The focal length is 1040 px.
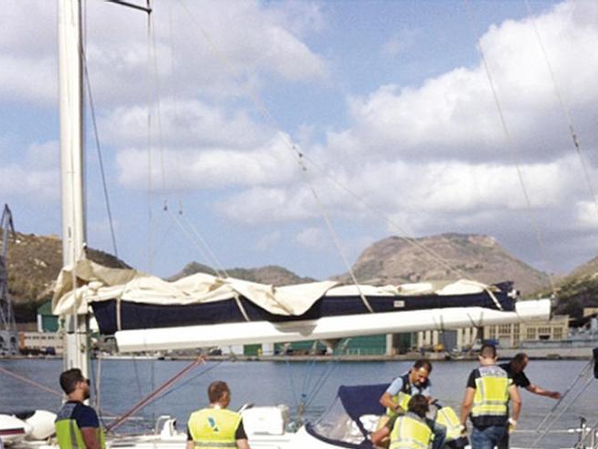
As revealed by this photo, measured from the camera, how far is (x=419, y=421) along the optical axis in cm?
911

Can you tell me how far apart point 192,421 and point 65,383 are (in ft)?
3.46

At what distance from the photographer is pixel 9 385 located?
77.5 m

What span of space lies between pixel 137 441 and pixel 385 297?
368cm

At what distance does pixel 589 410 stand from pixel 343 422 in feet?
120

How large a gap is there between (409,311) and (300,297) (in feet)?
4.47

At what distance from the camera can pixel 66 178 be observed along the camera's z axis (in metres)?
13.3

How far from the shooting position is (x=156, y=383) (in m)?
77.5

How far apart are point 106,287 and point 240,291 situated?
71.5 inches

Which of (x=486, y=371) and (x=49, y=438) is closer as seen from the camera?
(x=486, y=371)

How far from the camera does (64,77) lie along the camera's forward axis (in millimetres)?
13387

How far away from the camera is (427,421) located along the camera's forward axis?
9.23m

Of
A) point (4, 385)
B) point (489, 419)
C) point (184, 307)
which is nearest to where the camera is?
point (489, 419)

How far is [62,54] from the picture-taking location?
13.4 m

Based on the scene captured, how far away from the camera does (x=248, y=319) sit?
1265cm

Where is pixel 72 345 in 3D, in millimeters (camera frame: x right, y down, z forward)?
(-2804, 1491, 12919)

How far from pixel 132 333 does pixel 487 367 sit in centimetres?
440

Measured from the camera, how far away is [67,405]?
8.32 meters

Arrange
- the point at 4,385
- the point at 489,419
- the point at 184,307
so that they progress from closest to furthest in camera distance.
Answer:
the point at 489,419 → the point at 184,307 → the point at 4,385

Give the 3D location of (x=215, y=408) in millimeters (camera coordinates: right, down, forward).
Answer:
(-680, 1494, 8443)

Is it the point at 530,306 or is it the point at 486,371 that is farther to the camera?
the point at 530,306

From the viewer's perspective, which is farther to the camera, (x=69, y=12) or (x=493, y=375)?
(x=69, y=12)

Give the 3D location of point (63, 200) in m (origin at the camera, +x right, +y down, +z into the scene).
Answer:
(-2.98, -0.30, 13.28)
